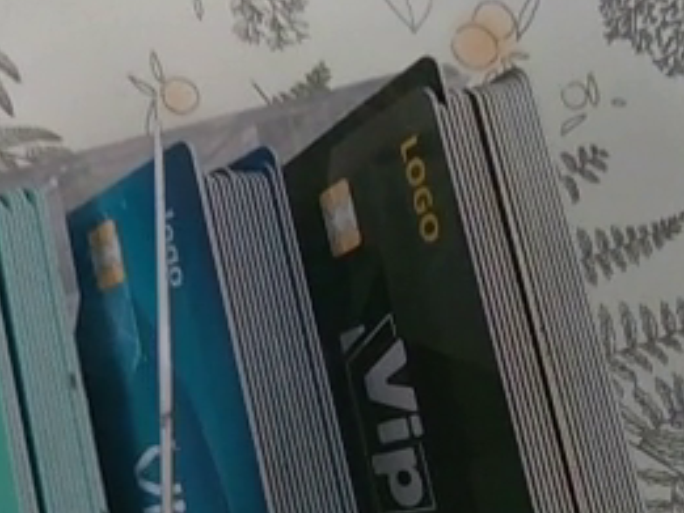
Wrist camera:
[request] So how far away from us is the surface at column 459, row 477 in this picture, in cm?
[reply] About 14.8 centimeters.
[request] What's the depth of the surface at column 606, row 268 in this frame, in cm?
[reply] Depth: 23.6 centimeters.
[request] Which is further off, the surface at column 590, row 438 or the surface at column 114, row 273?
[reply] The surface at column 114, row 273 sits farther back.
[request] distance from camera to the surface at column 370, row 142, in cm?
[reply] 16.0 centimeters or so.
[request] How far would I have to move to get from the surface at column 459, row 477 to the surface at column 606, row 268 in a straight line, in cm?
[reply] Roughly 10.0 centimeters in a straight line.
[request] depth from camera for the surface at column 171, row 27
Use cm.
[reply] 23.1 centimeters from the camera.
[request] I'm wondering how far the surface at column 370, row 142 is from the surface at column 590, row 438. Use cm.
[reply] Best guess: 5.3 centimeters.
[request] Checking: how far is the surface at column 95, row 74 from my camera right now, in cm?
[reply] 22.5 centimeters or so.
